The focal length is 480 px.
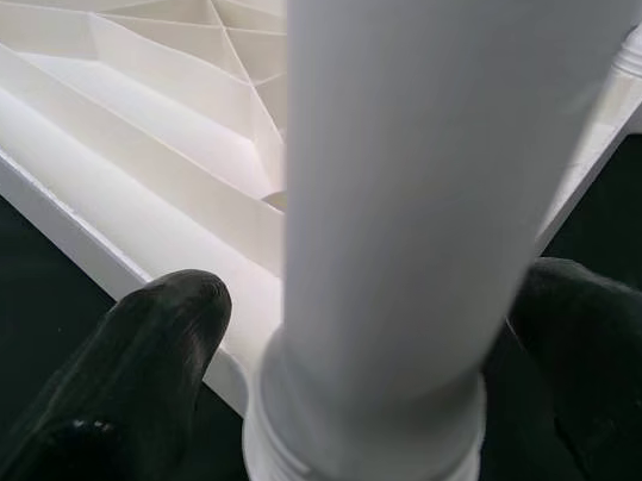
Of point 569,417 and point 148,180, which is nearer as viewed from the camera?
point 569,417

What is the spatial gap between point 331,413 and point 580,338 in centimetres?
3.9

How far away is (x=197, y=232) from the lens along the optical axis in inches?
6.73

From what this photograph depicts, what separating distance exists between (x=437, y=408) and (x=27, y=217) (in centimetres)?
16.4

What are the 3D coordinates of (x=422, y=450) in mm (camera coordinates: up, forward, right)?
(-33, 76, 16)

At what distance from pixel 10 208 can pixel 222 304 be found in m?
0.146

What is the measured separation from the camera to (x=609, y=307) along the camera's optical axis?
6.9 cm

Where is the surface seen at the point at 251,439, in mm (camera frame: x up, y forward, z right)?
(-36, 87, -12)

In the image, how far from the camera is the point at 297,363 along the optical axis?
0.076 metres

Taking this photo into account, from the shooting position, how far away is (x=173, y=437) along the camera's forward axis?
67 millimetres

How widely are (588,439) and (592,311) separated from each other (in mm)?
19

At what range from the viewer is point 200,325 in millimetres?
77

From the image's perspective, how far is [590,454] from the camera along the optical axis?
7.0cm

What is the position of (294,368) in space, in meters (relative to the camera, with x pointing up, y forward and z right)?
(-0.020, 0.077, -0.004)

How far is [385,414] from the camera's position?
70 mm

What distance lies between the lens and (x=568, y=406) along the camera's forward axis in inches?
2.94

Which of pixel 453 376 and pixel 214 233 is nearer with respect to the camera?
pixel 453 376

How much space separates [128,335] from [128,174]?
0.140m

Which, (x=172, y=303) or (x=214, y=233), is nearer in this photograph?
(x=172, y=303)

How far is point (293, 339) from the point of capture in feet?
0.251
